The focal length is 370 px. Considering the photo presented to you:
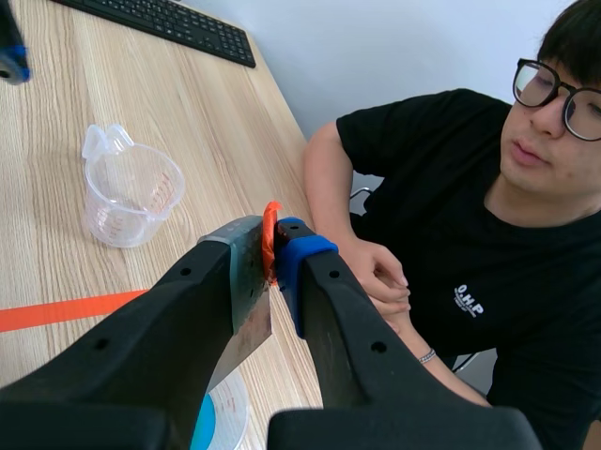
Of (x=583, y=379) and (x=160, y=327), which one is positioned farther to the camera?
(x=583, y=379)

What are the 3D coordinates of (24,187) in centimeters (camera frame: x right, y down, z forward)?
(-29.7, -3.7, 38.3)

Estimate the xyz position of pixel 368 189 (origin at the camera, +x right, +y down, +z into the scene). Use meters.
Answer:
(0.164, -0.086, 0.963)

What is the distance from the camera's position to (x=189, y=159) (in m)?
0.542

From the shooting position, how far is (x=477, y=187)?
0.560 meters

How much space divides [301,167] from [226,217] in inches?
8.85

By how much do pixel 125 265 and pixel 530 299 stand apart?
1.757 feet

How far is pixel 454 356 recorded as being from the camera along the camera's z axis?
66.6cm

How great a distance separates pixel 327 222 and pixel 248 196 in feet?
0.423

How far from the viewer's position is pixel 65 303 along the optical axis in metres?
0.344

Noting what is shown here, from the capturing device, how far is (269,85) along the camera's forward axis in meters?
0.797

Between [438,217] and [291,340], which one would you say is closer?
[291,340]

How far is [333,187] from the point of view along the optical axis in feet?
2.013

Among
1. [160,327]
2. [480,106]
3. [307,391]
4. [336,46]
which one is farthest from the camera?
[336,46]

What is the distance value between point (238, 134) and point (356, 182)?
16.46 inches

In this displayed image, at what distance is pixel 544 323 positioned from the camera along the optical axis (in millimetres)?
516

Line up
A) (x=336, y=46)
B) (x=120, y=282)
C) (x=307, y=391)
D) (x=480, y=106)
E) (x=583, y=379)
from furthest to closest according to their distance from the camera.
1. (x=336, y=46)
2. (x=480, y=106)
3. (x=583, y=379)
4. (x=307, y=391)
5. (x=120, y=282)

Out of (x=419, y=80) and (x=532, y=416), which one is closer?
(x=532, y=416)

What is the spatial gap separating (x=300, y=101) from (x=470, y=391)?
0.761 m

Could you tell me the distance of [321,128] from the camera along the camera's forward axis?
695mm

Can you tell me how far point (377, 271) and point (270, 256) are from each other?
42.7cm

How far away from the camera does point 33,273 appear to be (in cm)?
34.3

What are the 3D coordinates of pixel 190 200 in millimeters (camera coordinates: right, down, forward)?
(-158, -31, 501)
